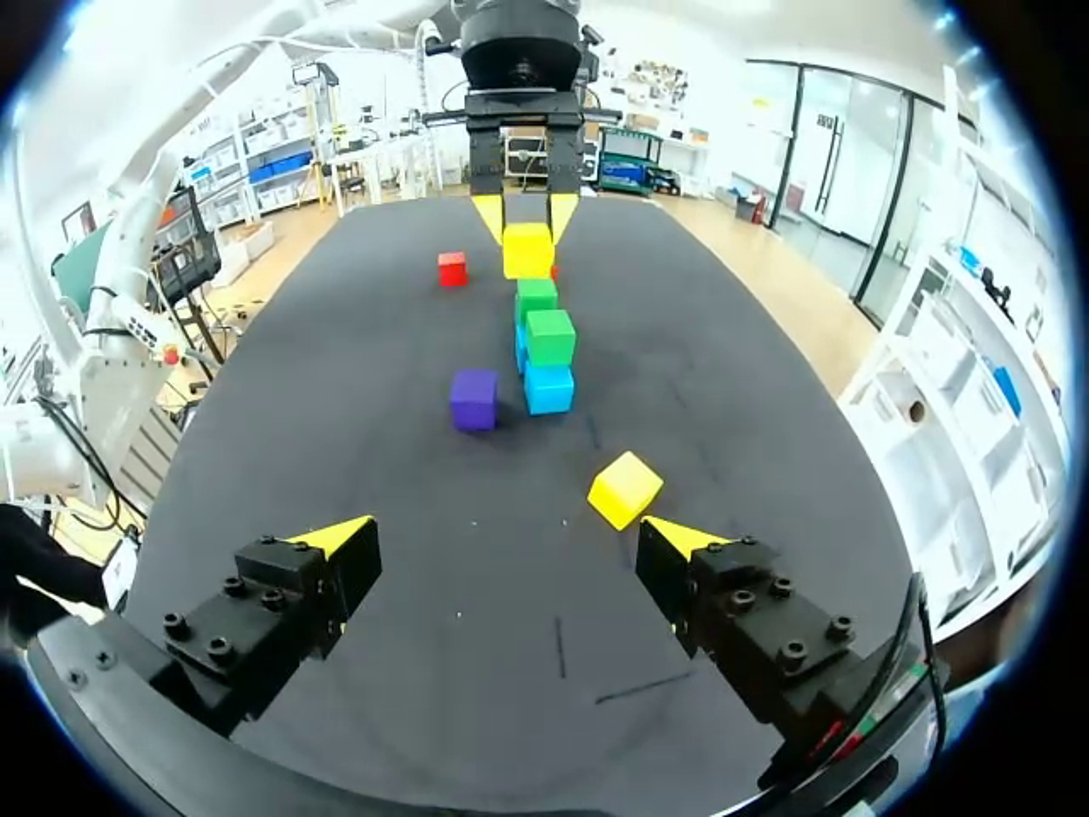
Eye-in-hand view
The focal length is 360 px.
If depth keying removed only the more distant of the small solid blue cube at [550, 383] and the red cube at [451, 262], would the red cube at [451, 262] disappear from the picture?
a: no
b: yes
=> b
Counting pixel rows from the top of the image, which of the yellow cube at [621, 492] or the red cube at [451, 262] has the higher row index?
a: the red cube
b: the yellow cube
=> b
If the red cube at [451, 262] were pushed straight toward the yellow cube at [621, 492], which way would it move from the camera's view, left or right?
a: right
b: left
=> a
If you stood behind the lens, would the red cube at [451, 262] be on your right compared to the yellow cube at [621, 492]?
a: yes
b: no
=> b
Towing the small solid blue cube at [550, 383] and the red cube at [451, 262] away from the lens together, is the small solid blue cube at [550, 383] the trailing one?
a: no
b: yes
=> b
